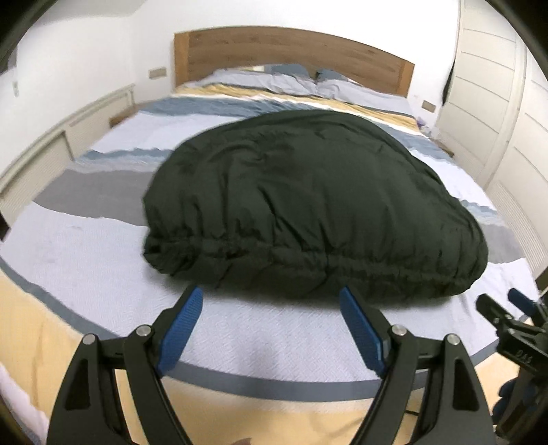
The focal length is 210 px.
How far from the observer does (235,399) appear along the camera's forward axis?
0.159 metres

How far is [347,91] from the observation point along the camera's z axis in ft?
3.429

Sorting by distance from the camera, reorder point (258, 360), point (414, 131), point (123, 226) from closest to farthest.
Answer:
point (258, 360)
point (123, 226)
point (414, 131)

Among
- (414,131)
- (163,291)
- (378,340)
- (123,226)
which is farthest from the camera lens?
(414,131)

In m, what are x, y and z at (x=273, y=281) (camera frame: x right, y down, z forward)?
(0.003, 0.049, 0.201)

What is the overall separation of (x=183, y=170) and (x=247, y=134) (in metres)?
0.108

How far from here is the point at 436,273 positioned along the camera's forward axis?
0.192 meters

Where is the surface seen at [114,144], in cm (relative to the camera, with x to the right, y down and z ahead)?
(-52.1, -28.8, 51.3)

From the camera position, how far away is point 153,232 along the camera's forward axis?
0.646 ft

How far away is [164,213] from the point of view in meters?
0.187

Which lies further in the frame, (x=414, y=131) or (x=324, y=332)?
(x=414, y=131)

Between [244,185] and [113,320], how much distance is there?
24.2 cm

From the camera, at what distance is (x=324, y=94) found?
1.070 meters

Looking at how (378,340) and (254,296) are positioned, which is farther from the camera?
(254,296)

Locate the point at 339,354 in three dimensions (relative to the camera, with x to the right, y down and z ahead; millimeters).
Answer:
(78, 141, 199)

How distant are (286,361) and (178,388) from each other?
4.78 inches

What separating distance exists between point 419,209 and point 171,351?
26.0 centimetres

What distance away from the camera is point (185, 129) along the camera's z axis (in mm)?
598

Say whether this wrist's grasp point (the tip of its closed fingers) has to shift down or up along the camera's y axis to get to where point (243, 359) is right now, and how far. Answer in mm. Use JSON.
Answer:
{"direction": "down", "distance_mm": 102}

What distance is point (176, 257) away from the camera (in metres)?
0.191

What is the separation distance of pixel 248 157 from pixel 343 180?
11.3 centimetres

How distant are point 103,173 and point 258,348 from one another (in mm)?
547

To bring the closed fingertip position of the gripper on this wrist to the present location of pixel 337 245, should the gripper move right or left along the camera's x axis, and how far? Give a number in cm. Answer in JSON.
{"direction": "right", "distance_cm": 6.3}

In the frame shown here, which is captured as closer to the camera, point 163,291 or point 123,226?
point 163,291

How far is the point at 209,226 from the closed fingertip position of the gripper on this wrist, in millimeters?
88

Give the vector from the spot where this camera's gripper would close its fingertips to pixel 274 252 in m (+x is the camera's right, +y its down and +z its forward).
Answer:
(0.003, -0.016, 0.057)

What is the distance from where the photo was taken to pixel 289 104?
86.4 centimetres
